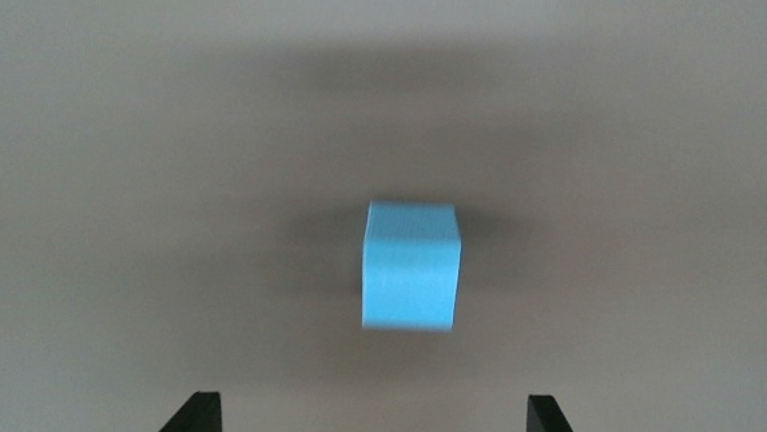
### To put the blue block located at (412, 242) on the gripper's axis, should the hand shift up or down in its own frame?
In the end effector's frame, the vertical direction toward the blue block located at (412, 242) is up.

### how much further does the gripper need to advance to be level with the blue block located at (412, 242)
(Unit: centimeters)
Along the tool axis, the blue block located at (412, 242) sits beyond the tool tip by 15.8 centimeters.

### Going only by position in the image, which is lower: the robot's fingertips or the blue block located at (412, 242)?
The robot's fingertips are lower in the image.

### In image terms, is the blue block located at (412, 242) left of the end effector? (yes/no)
no

